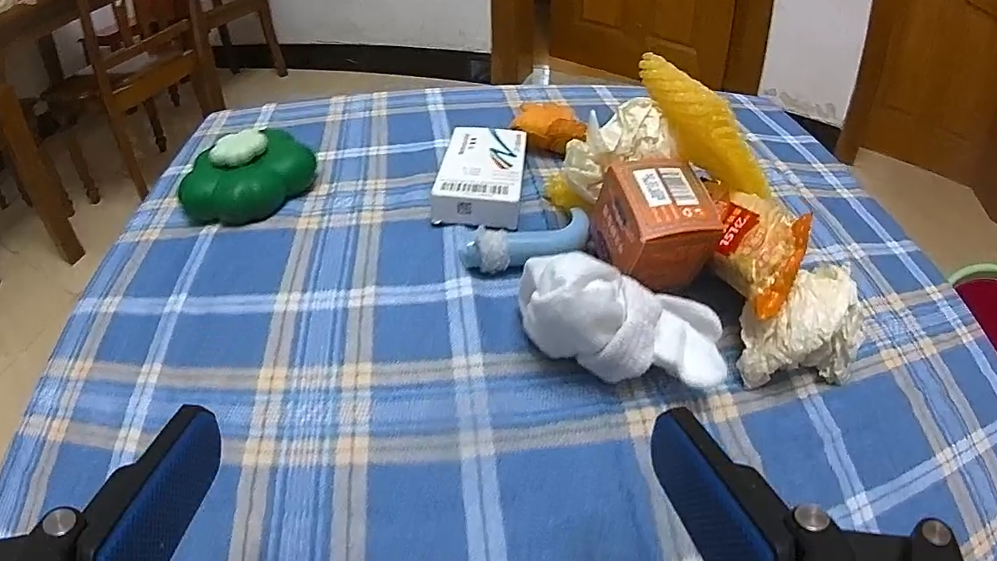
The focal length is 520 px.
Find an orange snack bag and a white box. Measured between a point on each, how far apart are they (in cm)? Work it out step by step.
Orange snack bag: pixel (759, 254), depth ≈ 19.1 cm
White box: pixel (476, 189), depth ≈ 28.4 cm
Offset in the image plane ≈ 12.3 cm
Depth offset = 28.4 − 19.1 = 9.3 cm
Straight-line distance = √(offset in the image plane² + depth offset²) = √(12.3² + 9.3²) = 15.4 cm
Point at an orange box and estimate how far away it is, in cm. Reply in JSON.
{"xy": [656, 223], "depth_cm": 20.3}
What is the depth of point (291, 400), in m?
0.21
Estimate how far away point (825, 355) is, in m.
0.18
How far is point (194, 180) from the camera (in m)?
0.30
